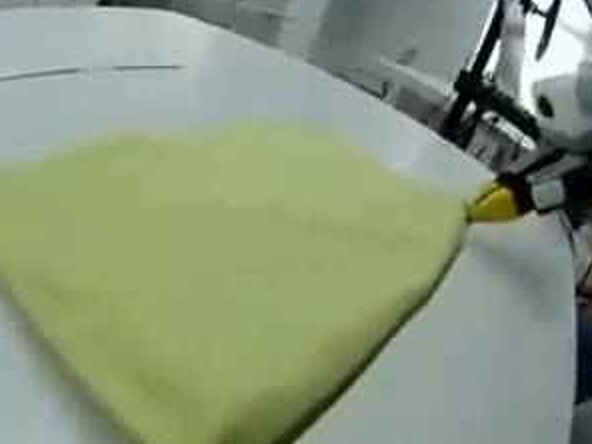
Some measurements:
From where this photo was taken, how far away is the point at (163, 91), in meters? About 0.433 m.
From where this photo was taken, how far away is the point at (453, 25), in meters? About 4.384 m.
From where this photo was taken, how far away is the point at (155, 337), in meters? About 0.148 m.
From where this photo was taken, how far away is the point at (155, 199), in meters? About 0.238 m.
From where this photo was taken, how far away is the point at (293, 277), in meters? About 0.220 m.
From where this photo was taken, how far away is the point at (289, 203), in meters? About 0.288 m.
